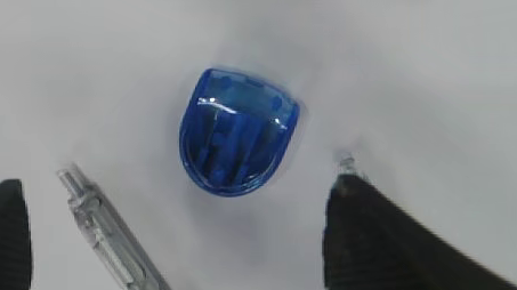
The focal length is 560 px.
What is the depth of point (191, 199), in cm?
20.8
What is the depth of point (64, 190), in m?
0.217
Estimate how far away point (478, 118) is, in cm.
18.9
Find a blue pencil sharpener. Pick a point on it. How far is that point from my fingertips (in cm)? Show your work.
Where the fingertips would meet: pixel (174, 193), depth ≈ 12.1 cm
Blue pencil sharpener: pixel (239, 122), depth ≈ 18.8 cm
Ahead = object depth - fingertip depth = 18.8 - 12.1 = 6.7 cm
Right of the fingertips ≈ 2.1 cm
Down from the fingertips ≈ -1.0 cm
Straight-line distance = √(ahead² + right² + down²) = √(6.7² + 2.1² + (-1.0)²) = 7.1 cm
